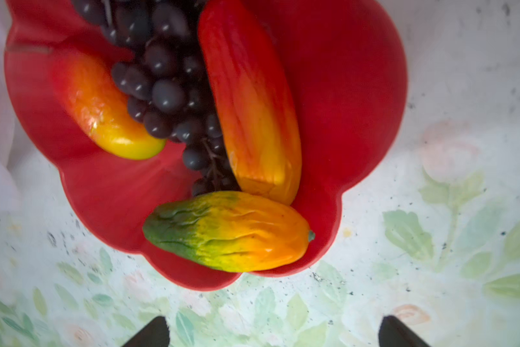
If a horizontal line swept up the image from its bottom edge, which would it touch first, the green-to-orange toy mango or the long red-orange toy fruit at (251,99)?
(a) the green-to-orange toy mango
(b) the long red-orange toy fruit
(a) the green-to-orange toy mango
Sweeping your gaze up the frame from its lower edge, which would you notice first, the green-to-orange toy mango or the long red-orange toy fruit at (251,99)?
(a) the long red-orange toy fruit
(b) the green-to-orange toy mango
(b) the green-to-orange toy mango
